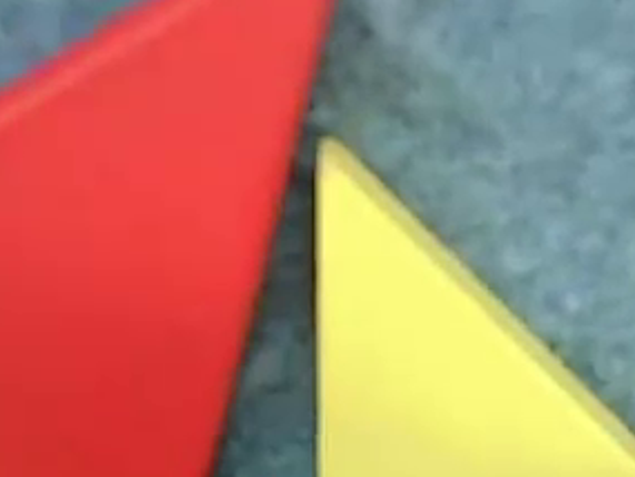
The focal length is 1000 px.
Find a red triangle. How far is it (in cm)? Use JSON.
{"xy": [3, 326], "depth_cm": 9.5}
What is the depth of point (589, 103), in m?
0.09
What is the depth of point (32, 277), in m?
0.09
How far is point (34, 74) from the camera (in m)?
0.09
